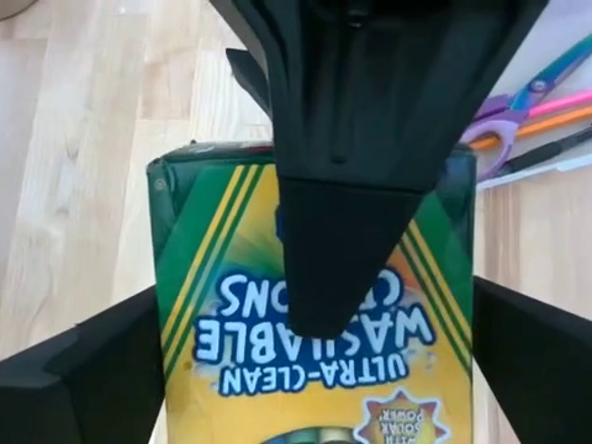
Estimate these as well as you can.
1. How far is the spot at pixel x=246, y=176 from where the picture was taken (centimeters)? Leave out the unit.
8.1
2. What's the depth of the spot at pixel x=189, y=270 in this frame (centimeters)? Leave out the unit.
8.3
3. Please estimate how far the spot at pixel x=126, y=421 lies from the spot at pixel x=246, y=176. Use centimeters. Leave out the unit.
5.3
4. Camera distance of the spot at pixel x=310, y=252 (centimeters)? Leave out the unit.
7.8
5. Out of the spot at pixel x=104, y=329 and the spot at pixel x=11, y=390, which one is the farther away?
spot at pixel x=104, y=329
